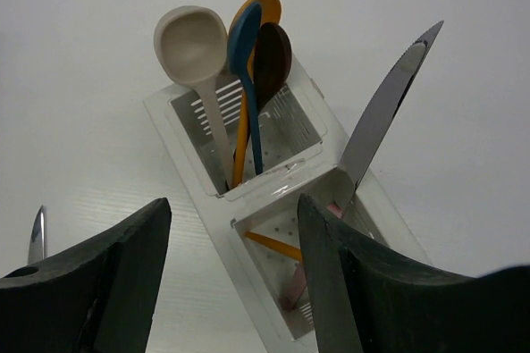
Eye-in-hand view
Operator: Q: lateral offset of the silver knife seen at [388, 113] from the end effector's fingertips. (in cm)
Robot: 7.8 to the right
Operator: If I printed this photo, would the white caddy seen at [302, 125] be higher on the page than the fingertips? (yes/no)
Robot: yes
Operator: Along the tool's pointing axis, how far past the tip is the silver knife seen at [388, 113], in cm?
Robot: 5.1
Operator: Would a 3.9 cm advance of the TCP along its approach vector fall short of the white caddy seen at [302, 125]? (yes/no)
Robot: yes
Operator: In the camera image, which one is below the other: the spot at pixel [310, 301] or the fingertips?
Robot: the spot at pixel [310, 301]
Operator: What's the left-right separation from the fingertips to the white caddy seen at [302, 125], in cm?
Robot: 4.5 to the right
